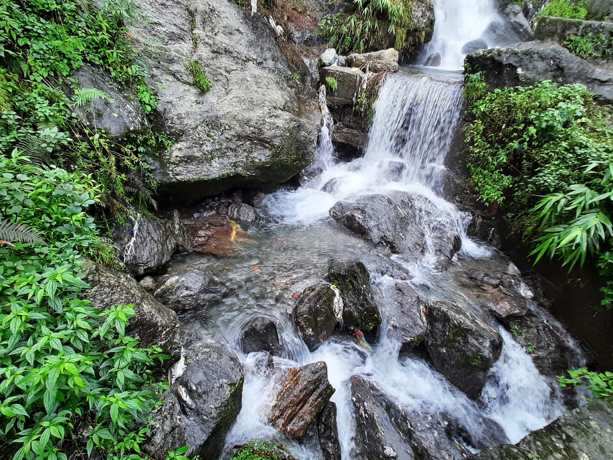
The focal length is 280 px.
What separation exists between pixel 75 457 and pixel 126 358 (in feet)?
2.34

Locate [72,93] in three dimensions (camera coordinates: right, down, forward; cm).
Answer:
(-331, -192, 409)

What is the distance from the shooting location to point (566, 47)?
20.4ft

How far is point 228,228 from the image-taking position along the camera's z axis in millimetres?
6278

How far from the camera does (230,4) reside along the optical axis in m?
7.36

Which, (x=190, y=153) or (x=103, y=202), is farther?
(x=190, y=153)

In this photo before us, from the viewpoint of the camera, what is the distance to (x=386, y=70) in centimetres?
867

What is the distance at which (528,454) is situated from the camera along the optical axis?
1.96 metres

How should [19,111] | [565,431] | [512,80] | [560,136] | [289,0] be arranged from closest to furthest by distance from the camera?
[565,431] < [19,111] < [560,136] < [512,80] < [289,0]

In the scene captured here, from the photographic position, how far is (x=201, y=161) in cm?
578

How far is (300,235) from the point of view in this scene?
6.33 metres

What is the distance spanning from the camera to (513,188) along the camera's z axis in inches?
223

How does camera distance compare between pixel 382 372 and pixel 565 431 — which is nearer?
pixel 565 431

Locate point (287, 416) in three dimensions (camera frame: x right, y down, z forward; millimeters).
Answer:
(-211, 2176, 3288)

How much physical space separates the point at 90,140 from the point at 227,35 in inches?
186

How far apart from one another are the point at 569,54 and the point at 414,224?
4.81 meters

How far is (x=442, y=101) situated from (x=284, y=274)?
6096 mm

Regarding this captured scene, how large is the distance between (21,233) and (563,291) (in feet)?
23.3

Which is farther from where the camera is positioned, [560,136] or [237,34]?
[237,34]

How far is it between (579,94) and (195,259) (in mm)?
8057

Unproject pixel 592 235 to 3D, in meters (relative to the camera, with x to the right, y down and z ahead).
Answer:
(3.83, 0.07, 3.64)

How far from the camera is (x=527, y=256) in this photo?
4988 mm

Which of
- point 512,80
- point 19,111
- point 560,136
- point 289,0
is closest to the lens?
point 19,111
